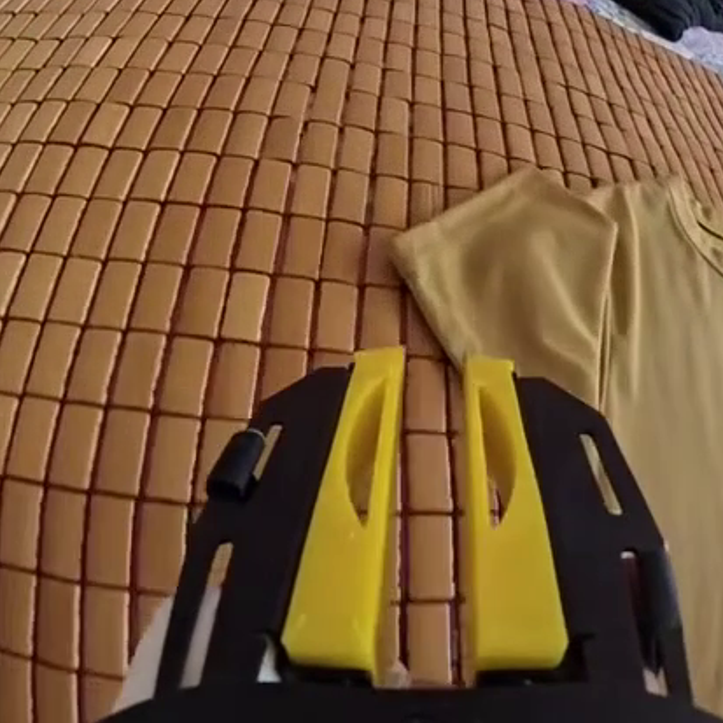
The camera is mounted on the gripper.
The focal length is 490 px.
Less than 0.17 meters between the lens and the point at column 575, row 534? Yes.
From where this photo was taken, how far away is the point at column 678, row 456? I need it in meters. Somewhere near 0.254 meters.
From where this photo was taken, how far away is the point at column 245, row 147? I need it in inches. Roughly 11.5 inches from the viewpoint.
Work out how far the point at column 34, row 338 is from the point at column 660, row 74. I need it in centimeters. They're about 65.3 centimeters apart.
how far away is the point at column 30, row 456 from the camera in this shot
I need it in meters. I'd say 0.209 meters.
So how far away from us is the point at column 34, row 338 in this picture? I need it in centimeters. That's 23.0 centimeters.
